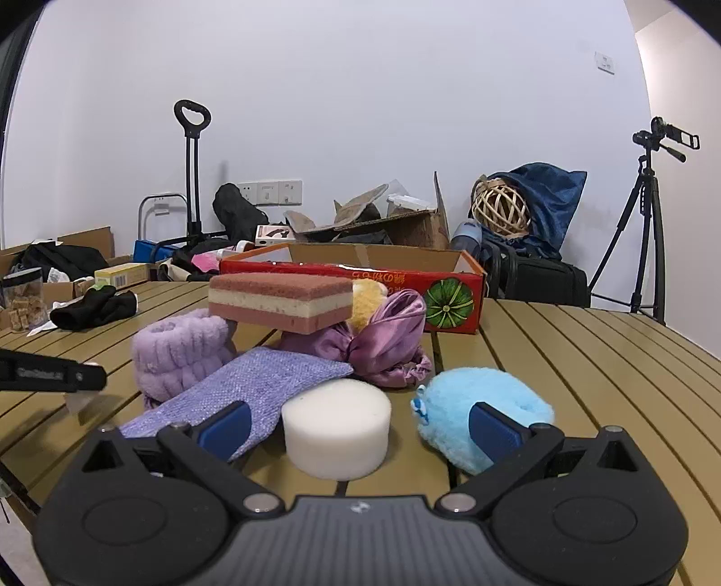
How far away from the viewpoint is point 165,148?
43.35 inches

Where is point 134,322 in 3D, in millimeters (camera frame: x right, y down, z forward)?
(-320, -5, 393)

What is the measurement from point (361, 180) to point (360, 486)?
42.67 inches

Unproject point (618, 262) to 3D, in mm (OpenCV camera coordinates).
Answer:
(990, -246, 1004)

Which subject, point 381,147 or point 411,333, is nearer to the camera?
point 411,333

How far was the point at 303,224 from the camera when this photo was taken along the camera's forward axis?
0.788 m

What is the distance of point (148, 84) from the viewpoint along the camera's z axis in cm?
100.1

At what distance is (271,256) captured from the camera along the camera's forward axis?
550 mm

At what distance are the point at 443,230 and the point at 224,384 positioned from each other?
0.678 meters

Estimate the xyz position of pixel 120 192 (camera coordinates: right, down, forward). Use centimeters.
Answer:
(-113.7, -62.7, 117.7)

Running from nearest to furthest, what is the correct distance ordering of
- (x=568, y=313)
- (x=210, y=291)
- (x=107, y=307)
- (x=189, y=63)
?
(x=210, y=291) → (x=107, y=307) → (x=568, y=313) → (x=189, y=63)

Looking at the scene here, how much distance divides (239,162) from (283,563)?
132.5 centimetres

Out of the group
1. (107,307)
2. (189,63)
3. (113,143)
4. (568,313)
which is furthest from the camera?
(113,143)

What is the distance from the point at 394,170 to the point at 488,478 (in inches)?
44.75

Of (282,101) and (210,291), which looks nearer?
(210,291)

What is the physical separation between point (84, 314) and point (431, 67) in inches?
48.37

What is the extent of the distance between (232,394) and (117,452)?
119mm

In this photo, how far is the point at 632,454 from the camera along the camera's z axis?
6.3 centimetres

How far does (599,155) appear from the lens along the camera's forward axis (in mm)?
901

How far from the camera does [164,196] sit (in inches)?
45.29

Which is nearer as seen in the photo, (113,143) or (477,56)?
(477,56)

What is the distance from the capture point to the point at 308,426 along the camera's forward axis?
162 millimetres

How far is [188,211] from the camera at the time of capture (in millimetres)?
908
